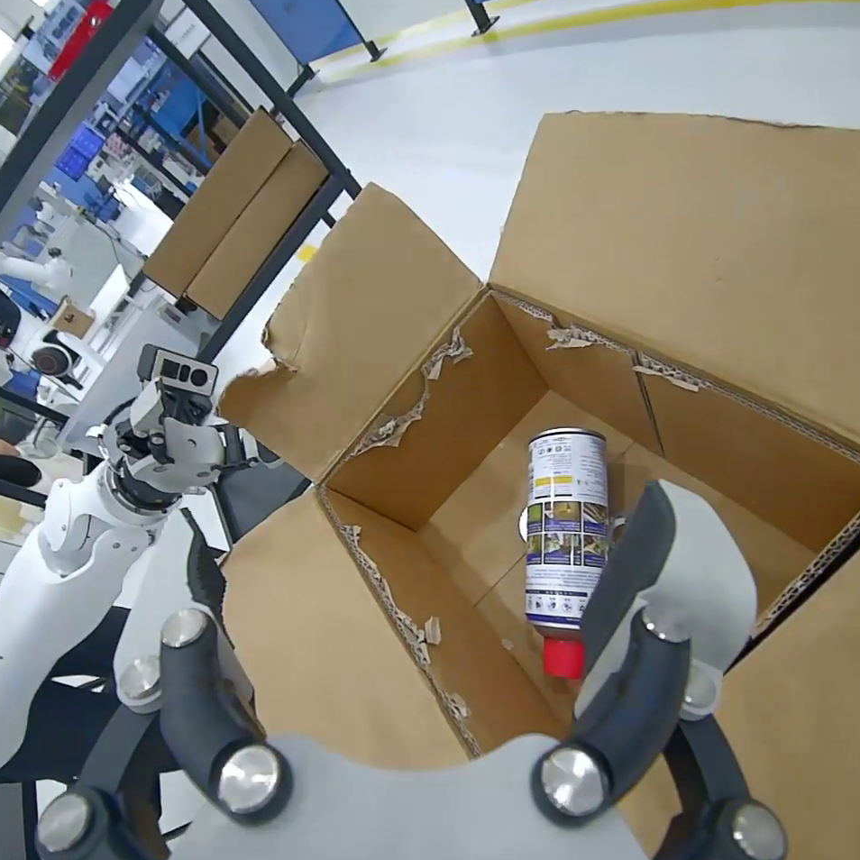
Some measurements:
Checking the spray can against the box @ (299, 175), the one with less depth is the spray can.
At its longest, the box @ (299, 175) measures roughly 29 centimetres.
